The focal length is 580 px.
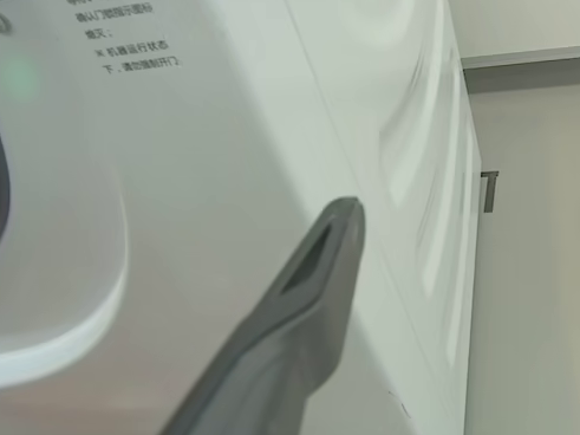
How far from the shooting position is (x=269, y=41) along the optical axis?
250mm

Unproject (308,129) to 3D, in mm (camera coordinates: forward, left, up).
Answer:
(275, -8, 42)

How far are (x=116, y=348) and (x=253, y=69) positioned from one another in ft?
0.713

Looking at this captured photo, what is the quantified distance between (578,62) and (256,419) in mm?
1077

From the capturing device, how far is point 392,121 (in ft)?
1.333

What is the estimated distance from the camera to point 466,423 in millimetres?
546

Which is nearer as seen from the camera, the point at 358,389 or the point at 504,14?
the point at 358,389

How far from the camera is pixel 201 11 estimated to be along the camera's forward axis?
21.7cm

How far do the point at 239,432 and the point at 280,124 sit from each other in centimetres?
19.1

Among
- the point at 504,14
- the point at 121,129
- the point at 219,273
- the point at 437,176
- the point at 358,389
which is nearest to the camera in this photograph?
the point at 121,129

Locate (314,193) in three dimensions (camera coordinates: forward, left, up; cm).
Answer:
(27.7, -1.1, 1.2)

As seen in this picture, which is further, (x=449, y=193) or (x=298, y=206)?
(x=449, y=193)

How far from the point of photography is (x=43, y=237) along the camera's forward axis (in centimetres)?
36.3

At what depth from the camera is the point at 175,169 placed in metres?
0.270

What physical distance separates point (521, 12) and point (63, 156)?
71.8 cm

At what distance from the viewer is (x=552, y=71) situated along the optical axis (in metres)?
0.971

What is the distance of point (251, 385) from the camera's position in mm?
77
